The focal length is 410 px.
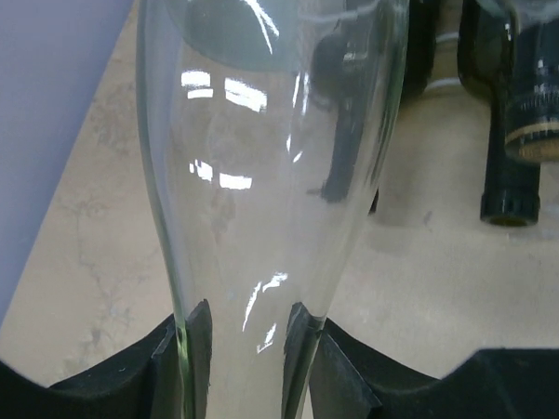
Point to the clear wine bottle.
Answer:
[263, 127]

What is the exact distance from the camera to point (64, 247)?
1.612ft

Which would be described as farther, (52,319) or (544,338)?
(52,319)

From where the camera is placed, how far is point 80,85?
56.7cm

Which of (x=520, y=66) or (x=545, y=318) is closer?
(x=520, y=66)

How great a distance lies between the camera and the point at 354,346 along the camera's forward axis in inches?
3.91

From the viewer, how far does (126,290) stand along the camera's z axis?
16.59 inches

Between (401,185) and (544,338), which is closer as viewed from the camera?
(544,338)

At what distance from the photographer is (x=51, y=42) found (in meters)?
0.523

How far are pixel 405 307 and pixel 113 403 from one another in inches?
10.40

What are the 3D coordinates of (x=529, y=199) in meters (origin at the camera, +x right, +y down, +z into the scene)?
(0.137, -0.006, 0.228)

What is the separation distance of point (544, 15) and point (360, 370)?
0.149 metres

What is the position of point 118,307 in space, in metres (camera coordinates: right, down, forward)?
(-0.173, 0.106, 0.420)

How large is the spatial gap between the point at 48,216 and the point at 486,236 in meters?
0.516

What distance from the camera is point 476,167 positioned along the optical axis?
298 mm

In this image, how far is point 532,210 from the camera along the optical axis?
22.7 centimetres

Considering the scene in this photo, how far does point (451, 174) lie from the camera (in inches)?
12.00

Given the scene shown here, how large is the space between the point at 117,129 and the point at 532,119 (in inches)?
18.63
